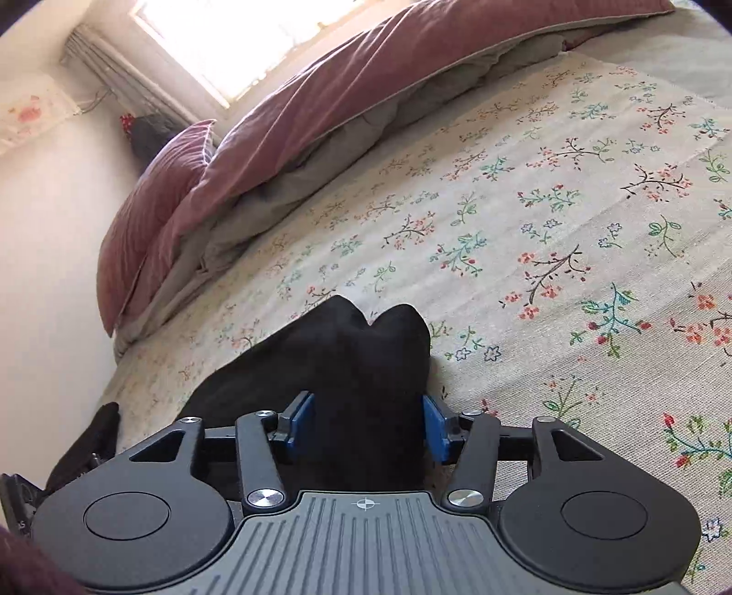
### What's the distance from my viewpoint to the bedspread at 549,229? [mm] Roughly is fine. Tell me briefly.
196 mm.

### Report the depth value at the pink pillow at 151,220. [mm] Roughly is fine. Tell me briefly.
About 682 mm.

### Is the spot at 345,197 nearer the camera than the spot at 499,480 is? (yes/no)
no

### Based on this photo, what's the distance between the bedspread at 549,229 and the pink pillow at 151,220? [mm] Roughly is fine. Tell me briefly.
Estimated: 823 mm.

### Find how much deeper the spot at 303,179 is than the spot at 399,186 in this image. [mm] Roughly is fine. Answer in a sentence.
Depth difference is 167 mm.

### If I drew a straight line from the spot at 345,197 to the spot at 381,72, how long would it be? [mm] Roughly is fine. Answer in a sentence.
I get 225 mm.

